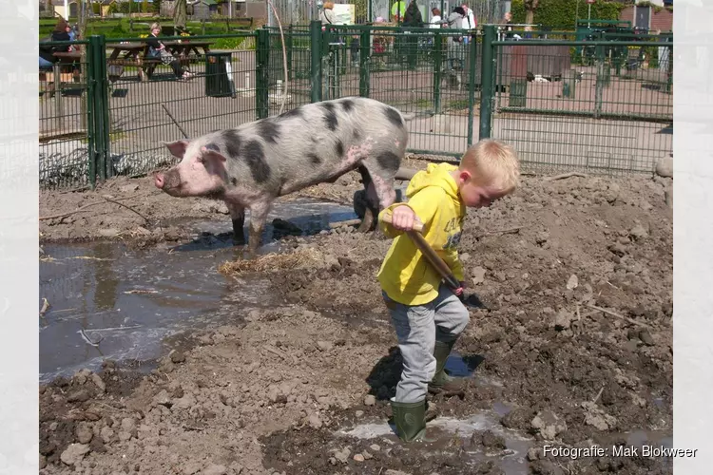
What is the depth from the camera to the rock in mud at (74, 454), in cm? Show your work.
Edges: (84, 444), (65, 464)
Real size across the line of sight ≈ 12.3 cm
Size in the image = √((84 − 65)² + (464 − 444)²) = 28 px
Focal length ≈ 940 px
Depth = focal length × real size ÷ size in the image = 940 × 12.3 ÷ 28 = 412.9 cm
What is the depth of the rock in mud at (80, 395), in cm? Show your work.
Edges: (67, 400), (89, 393)
Real size across the line of sight ≈ 12.2 cm
Size in the image = √((89 − 67)² + (400 − 393)²) = 23 px
Depth = focal length × real size ÷ size in the image = 940 × 12.2 ÷ 23 = 498.6 cm
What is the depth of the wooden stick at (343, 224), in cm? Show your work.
Edges: (328, 225), (360, 222)
Real size across the line of sight ≈ 29.5 cm
Size in the image = √((360 − 328)² + (225 − 222)²) = 32 px
Depth = focal length × real size ÷ size in the image = 940 × 29.5 ÷ 32 = 866.6 cm
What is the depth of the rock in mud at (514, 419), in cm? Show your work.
Edges: (501, 418), (530, 418)
Real size across the line of sight ≈ 14.5 cm
Size in the image = 530 − 501 = 29 px
Depth = focal length × real size ÷ size in the image = 940 × 14.5 ÷ 29 = 470.0 cm
